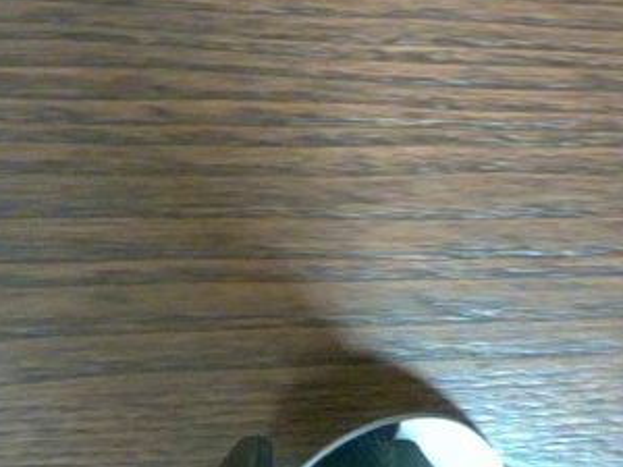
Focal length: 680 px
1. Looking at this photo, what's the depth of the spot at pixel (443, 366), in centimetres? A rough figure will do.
I'd say 10 centimetres.
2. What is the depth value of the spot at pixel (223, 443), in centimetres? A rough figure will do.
10 centimetres from the camera.
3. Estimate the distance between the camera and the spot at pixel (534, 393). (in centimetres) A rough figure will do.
Its depth is about 11 centimetres.
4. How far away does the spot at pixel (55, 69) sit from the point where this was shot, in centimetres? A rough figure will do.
About 9 centimetres.
